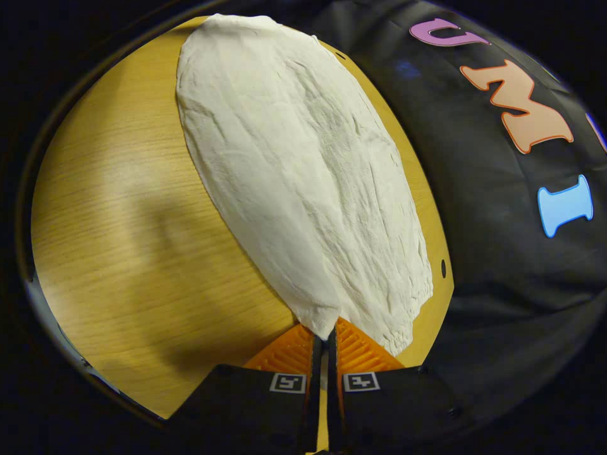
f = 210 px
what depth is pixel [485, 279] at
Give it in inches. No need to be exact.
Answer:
19 inches
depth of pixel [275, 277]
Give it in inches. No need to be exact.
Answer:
5 inches
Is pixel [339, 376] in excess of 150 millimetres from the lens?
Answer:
No
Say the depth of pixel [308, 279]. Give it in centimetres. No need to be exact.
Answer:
13 centimetres
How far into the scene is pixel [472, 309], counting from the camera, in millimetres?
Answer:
534 millimetres
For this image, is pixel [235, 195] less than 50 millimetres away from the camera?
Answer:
No
